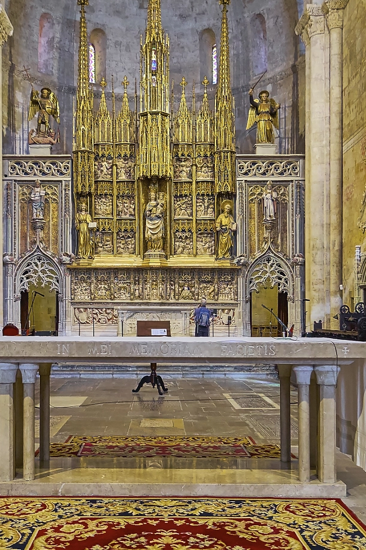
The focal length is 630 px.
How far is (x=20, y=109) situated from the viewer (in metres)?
21.2

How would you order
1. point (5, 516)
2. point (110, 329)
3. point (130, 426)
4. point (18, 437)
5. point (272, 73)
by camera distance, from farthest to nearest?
point (272, 73)
point (110, 329)
point (130, 426)
point (18, 437)
point (5, 516)

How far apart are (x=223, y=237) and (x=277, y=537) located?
14.7 meters

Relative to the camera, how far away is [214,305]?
708 inches

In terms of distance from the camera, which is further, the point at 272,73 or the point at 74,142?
the point at 272,73

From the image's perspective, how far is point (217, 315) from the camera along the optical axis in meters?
18.0

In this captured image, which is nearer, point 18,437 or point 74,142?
point 18,437

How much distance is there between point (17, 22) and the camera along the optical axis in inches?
836

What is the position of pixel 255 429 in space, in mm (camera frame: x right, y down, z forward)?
(796, 1720, 7007)

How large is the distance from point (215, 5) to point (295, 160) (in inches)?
307

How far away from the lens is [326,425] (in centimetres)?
448

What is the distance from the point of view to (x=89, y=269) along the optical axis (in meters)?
18.0

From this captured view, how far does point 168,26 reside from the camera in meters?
23.1

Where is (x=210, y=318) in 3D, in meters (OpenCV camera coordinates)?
(0.74, 1.20, 17.30)

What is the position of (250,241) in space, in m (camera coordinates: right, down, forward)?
(1.92, -0.94, 18.59)

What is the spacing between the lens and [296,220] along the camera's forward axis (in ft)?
61.7

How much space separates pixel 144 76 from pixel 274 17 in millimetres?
6758

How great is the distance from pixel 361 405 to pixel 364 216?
11.7 m

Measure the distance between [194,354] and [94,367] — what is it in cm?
1091

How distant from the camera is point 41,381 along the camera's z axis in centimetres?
535

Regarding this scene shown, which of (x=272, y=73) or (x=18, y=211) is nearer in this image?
(x=18, y=211)

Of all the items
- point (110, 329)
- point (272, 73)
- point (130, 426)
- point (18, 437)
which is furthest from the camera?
point (272, 73)

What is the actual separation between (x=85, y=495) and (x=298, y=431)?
1.59 metres
